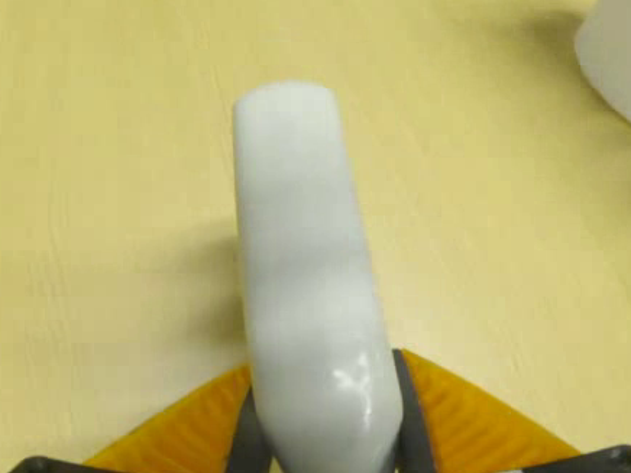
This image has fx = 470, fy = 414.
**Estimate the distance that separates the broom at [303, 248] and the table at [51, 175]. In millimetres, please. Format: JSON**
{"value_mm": 220}

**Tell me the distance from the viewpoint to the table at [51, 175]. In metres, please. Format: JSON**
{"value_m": 0.259}

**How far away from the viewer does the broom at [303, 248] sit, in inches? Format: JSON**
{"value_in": 4.8}

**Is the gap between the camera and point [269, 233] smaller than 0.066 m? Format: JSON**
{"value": false}

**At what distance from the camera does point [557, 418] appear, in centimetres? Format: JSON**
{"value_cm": 24.3}

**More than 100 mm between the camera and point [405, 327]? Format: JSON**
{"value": true}

